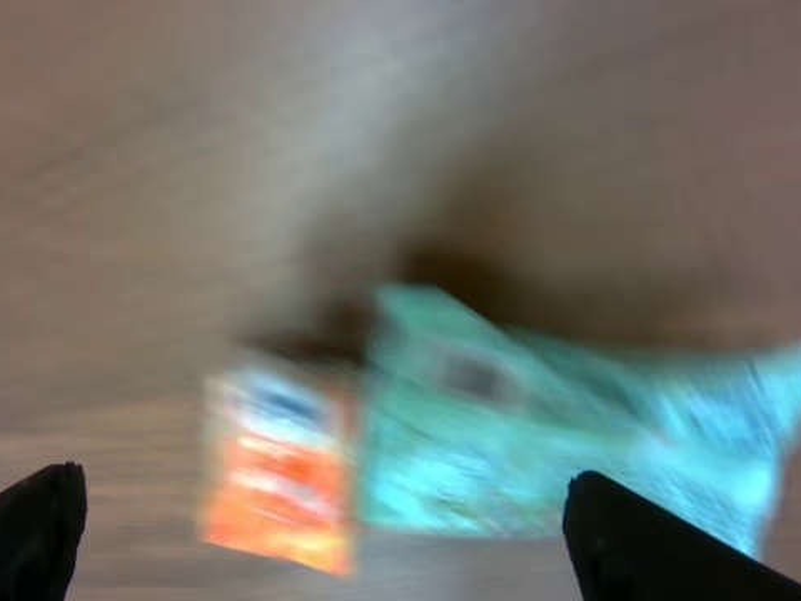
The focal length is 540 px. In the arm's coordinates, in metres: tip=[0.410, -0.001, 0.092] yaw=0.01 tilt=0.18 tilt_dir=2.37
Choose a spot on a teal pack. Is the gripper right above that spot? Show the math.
Teal pack: at (661, 408)
Going straight down, the gripper lands at: (363, 311)
Offset right in the image ≈ 0.093 m
Offset up in the image ≈ -0.019 m
Image right, in the arm's axes = (cos(yaw), sin(yaw)) = (cos(0.01), sin(0.01)) = (1.000, 0.010)
Image up, in the arm's axes = (-sin(yaw), cos(yaw)) = (-0.010, 1.000)
Move = offset right × image right + offset up × image up = 0.093 × (1.000, 0.010) + (-0.019) × (-0.010, 1.000) = (0.093, -0.018) m
Target = tip + move = (0.410, -0.001) + (0.093, -0.018) = (0.503, -0.019) m
Distance to move = √(0.093² + (-0.018)²) = 0.095 m
Lined up (within 0.02 m)? 0.095 ≥ 0.02, so no
